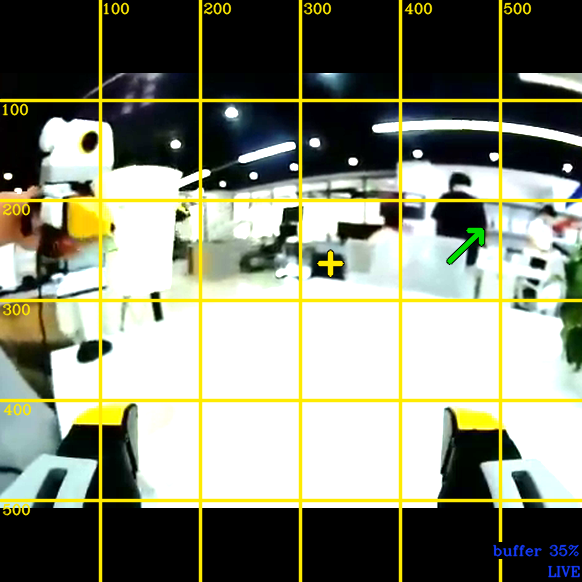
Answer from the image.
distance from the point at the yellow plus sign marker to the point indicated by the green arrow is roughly 3.07 m
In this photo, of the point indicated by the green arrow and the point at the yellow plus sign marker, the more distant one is the point at the yellow plus sign marker.
